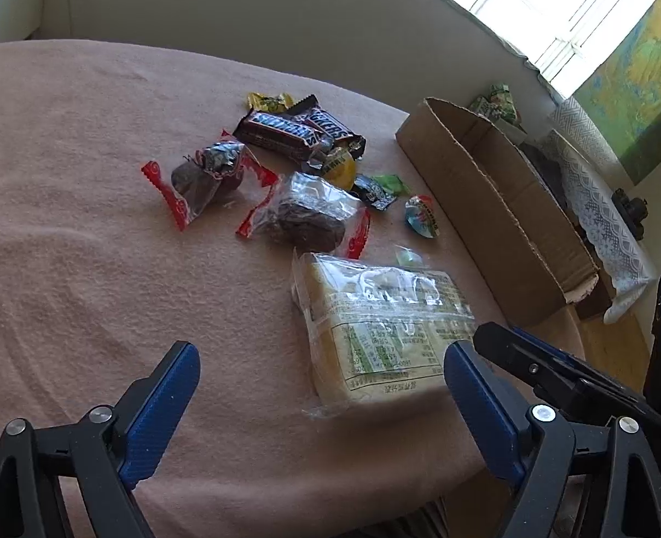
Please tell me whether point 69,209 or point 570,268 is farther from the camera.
Point 570,268.
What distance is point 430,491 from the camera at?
6.5 inches.
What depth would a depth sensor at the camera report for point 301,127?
9.7 inches.
